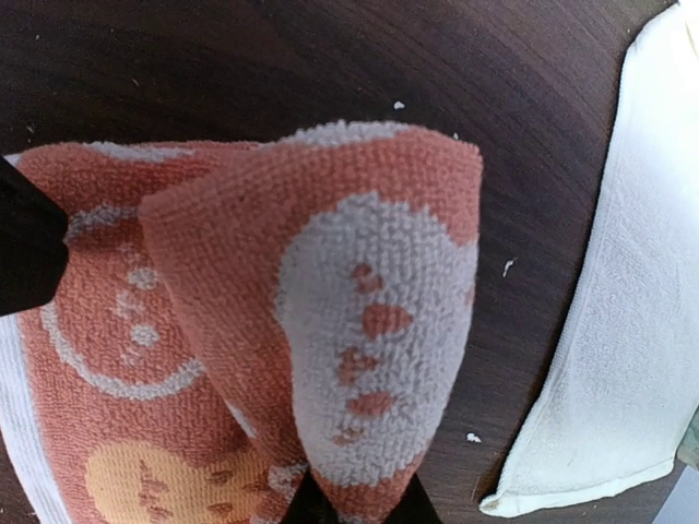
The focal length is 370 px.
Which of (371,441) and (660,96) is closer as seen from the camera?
(371,441)

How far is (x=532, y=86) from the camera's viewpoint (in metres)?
0.119

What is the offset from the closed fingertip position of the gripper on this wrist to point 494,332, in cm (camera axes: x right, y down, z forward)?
(4.8, -2.8, 3.4)

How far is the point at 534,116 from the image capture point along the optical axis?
121mm

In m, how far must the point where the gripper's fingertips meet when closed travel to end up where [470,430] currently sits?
0.058

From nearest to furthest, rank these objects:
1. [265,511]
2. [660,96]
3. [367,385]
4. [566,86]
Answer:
1. [367,385]
2. [265,511]
3. [566,86]
4. [660,96]

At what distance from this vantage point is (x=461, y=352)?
6.3 centimetres

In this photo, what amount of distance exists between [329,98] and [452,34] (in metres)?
0.052

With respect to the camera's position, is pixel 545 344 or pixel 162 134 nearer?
pixel 162 134

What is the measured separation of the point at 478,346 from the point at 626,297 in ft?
0.301

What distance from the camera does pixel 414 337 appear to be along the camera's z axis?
0.179 ft

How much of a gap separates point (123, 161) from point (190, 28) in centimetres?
4.9

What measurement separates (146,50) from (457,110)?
0.097 meters

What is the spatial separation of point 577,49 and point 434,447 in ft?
0.583

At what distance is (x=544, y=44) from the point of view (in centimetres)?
12.0

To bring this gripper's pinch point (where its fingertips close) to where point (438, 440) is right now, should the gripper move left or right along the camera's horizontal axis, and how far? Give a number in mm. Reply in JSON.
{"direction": "right", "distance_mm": 29}

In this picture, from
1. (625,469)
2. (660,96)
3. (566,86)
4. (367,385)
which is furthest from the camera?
(625,469)

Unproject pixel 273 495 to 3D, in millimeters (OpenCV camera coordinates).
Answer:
(-23, 66, 88)

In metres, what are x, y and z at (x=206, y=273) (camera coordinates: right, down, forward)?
(-0.026, 0.002, 0.062)

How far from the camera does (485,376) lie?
12.7cm

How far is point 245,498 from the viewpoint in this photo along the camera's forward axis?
0.293 ft

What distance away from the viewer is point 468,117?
113mm

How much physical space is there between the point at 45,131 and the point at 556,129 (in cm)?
17.5

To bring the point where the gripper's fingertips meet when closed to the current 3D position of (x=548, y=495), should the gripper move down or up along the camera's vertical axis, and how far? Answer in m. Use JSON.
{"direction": "down", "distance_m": 0.067}

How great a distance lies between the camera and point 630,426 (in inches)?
6.56

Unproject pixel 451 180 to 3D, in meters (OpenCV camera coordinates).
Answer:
(0.015, -0.012, 0.056)
